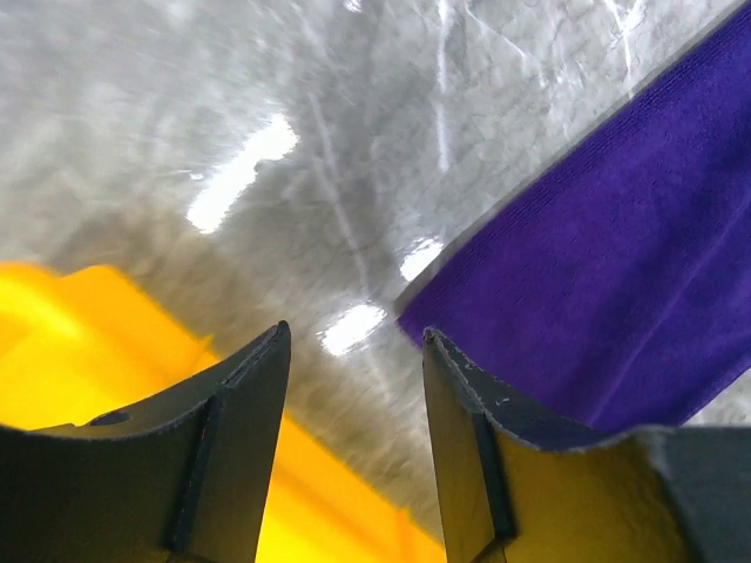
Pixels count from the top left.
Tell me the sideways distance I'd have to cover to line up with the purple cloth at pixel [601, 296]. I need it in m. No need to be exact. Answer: right by 0.11
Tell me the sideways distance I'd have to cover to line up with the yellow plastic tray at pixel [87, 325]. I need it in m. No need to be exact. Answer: left by 0.07
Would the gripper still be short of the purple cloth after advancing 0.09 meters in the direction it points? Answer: no
